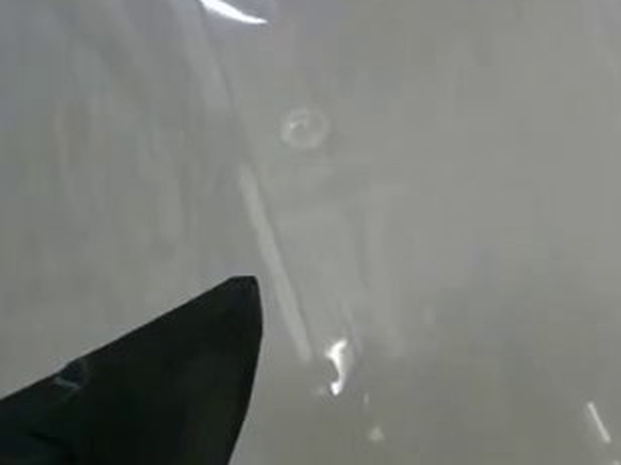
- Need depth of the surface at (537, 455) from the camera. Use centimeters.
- 21.9 centimeters
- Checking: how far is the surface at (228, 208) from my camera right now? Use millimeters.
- 253 millimeters
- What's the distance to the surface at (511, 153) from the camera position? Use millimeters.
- 242 millimeters
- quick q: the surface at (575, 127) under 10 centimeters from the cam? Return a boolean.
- false
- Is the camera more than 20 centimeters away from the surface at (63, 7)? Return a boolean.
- true
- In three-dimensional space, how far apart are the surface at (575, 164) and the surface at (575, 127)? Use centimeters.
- 1.5 centimeters
